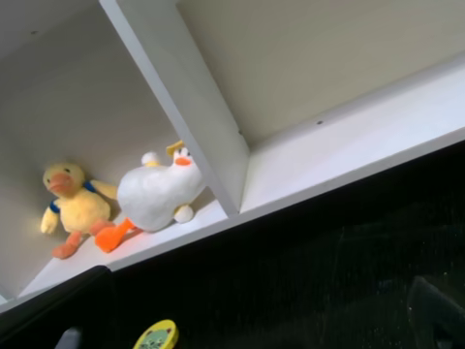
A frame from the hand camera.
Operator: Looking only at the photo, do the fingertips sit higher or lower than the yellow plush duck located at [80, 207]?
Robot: lower
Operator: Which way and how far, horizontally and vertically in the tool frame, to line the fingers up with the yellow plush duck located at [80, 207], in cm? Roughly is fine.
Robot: left: 27 centimetres, down: 17 centimetres
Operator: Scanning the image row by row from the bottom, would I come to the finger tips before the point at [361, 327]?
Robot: no
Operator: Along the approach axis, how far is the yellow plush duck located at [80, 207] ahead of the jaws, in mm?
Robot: 292 millimetres
